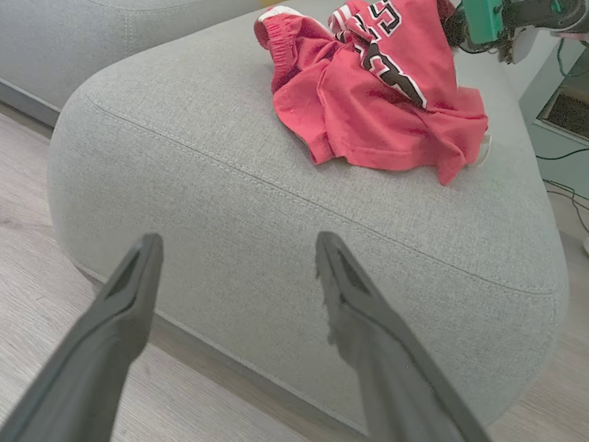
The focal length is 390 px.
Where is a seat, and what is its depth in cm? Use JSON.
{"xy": [219, 155], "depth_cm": 35.9}
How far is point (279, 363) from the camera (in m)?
0.407
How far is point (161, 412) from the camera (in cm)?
48.9
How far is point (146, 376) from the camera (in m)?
0.519
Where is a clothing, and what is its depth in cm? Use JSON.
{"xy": [370, 91], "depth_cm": 34.3}
